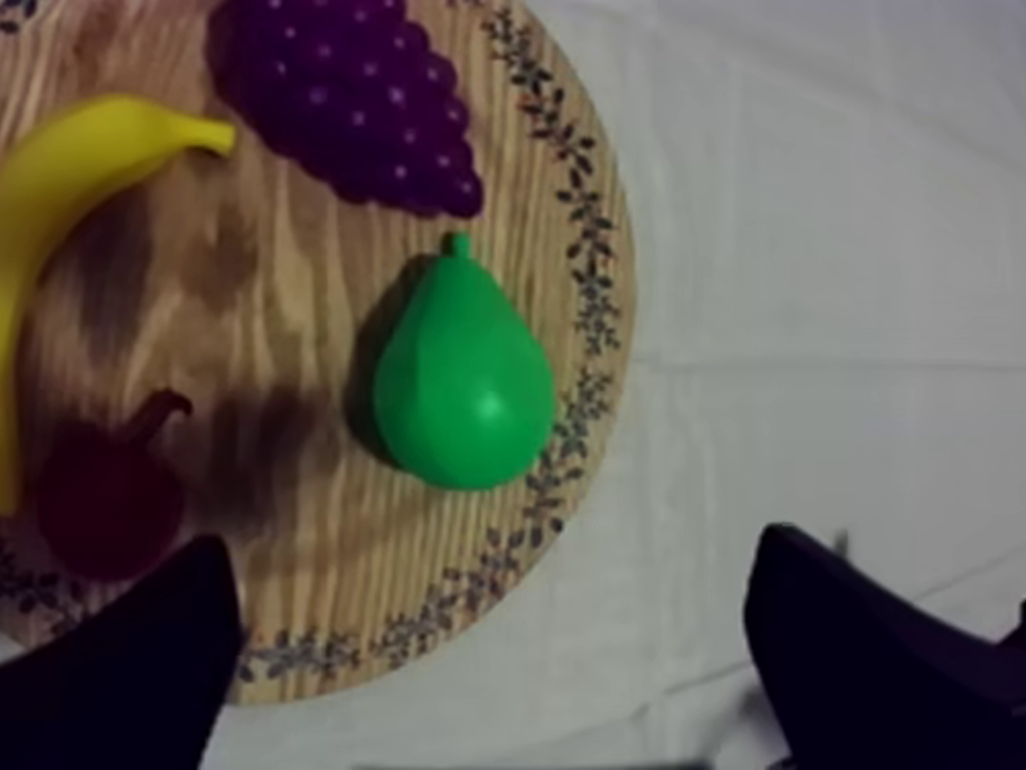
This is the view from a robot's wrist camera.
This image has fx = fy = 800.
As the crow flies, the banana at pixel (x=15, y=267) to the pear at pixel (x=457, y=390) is 5.9 inches.
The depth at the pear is 10.3 inches.
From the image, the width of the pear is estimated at 2.6 inches.
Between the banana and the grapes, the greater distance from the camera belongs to the grapes.
